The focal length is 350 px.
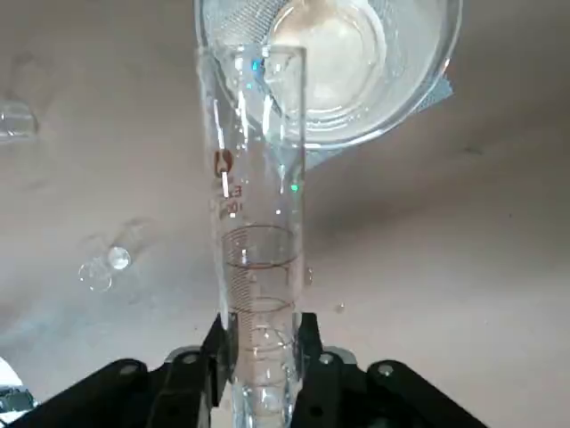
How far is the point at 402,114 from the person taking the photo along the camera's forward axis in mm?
238

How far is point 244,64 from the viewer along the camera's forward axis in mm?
90

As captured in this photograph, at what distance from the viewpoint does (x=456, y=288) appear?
414mm

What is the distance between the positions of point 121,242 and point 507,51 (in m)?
0.472

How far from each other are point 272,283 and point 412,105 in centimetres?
18.5

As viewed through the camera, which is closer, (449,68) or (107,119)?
(449,68)

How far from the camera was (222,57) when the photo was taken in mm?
89

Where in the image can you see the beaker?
(356, 71)

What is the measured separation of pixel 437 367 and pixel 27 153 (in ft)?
1.883

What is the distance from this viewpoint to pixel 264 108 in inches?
3.63

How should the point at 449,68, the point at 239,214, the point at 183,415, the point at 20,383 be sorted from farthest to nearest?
the point at 20,383
the point at 449,68
the point at 239,214
the point at 183,415

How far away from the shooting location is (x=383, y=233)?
0.399 metres

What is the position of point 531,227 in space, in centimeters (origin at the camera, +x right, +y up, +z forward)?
(27.5, -1.0, 38.5)

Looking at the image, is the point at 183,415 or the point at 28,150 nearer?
the point at 183,415

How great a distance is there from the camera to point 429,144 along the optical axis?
0.365 m

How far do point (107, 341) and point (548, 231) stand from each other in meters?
0.573

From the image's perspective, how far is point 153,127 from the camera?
15.00 inches

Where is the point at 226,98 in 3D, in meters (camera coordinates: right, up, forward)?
(-0.016, 0.032, 0.091)

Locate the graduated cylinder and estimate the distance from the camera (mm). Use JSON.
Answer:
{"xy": [258, 223], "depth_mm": 100}
